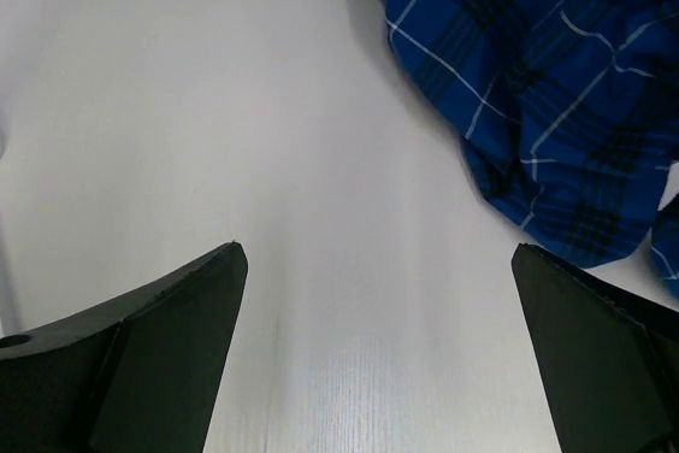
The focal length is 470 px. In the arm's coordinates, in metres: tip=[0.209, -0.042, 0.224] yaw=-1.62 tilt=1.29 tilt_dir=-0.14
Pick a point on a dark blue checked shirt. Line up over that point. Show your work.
Dark blue checked shirt: pixel (586, 39)
Where the gripper would land: (299, 336)
Error right in the image ≈ 0.178 m
Error up in the image ≈ 0.204 m
Image right, in the arm's axes = (cos(yaw), sin(yaw)) = (cos(-1.62), sin(-1.62)) = (-0.049, -0.999)
Image up, in the arm's axes = (-sin(yaw), cos(yaw)) = (0.999, -0.049)
Move = error right × image right + error up × image up = 0.178 × (-0.049, -0.999) + 0.204 × (0.999, -0.049) = (0.195, -0.188) m
Goal = tip + move = (0.209, -0.042) + (0.195, -0.188) = (0.404, -0.230) m
Length of the move = √(0.195² + (-0.188)²) = 0.271 m
Lined up to begin with (within 0.02 m)? 0.271 ≥ 0.02, so no
